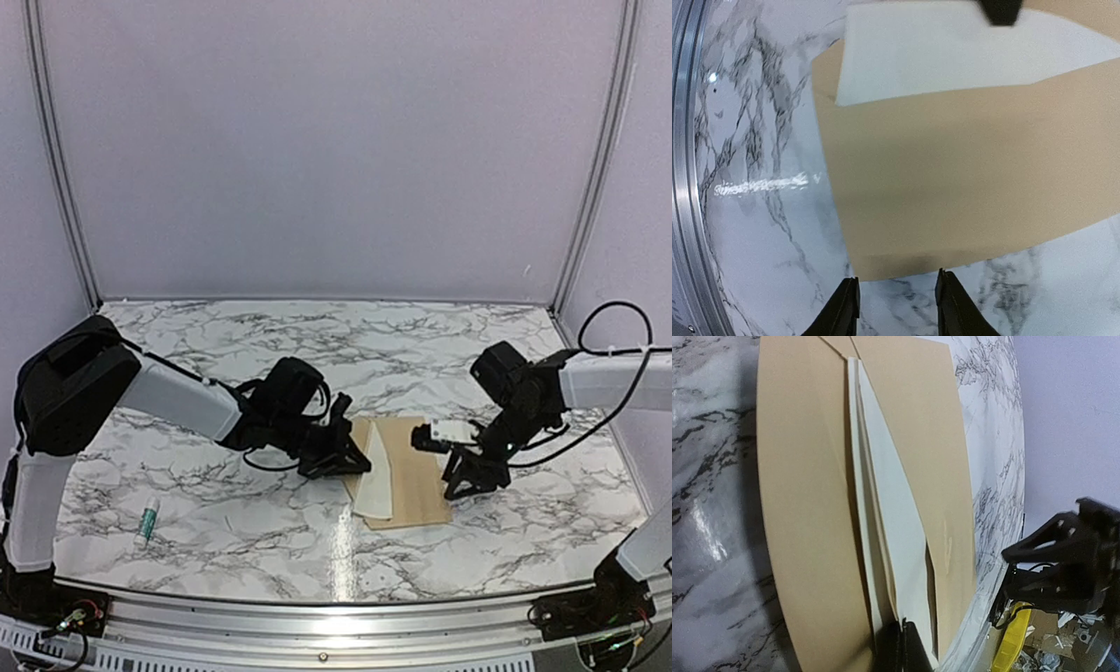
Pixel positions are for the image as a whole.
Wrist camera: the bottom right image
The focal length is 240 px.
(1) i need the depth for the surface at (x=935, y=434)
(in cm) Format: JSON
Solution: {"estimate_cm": 12.3}
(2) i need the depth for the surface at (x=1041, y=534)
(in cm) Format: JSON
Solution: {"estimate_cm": 19.5}
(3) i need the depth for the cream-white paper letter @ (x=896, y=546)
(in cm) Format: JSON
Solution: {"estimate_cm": 9.9}
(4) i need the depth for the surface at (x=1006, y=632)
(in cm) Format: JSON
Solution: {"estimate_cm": 62.7}
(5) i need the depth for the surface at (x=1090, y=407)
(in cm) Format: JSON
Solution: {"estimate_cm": 36.3}
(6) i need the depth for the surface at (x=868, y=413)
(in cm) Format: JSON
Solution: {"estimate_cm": 7.9}
